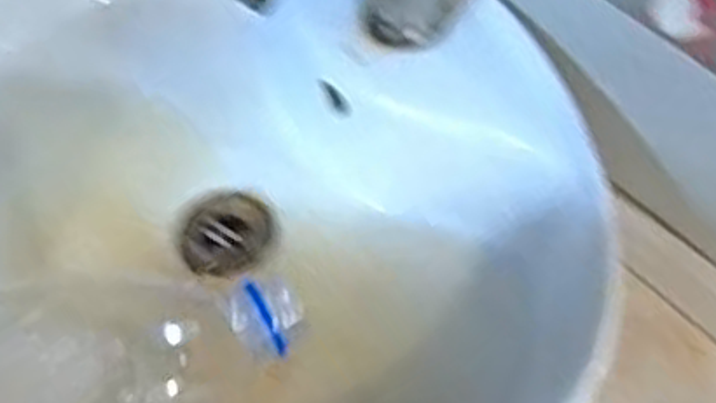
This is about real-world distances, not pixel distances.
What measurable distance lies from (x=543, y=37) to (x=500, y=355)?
0.20 metres

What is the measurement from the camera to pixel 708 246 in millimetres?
675

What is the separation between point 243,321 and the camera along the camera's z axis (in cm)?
38.2

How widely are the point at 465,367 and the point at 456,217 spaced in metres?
0.11

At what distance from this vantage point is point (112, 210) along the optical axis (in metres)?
0.73

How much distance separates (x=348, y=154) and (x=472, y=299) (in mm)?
128

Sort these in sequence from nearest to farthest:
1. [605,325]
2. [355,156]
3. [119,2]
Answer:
[605,325]
[355,156]
[119,2]

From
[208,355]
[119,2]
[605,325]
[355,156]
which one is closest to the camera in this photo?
[605,325]

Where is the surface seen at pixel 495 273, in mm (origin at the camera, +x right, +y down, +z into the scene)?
(84, 44, 668)

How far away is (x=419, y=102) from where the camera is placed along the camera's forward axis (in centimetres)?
69.2

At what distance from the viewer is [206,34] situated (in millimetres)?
808

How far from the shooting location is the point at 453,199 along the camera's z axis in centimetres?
69.7

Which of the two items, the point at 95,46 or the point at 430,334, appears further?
the point at 95,46

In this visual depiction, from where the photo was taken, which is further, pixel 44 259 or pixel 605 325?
pixel 44 259

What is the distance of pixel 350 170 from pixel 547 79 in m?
0.14

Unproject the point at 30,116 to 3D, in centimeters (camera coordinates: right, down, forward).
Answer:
(-23.1, -6.0, 75.4)

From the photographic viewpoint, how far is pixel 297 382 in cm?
65.1

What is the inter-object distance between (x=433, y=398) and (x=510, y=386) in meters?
0.06

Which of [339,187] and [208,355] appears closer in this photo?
[208,355]

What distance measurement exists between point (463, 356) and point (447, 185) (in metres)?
0.12

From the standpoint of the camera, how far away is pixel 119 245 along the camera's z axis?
28.55 inches

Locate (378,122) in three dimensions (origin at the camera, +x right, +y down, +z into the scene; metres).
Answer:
(0.013, -0.051, 0.702)

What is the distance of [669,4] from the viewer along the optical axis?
1.931 feet
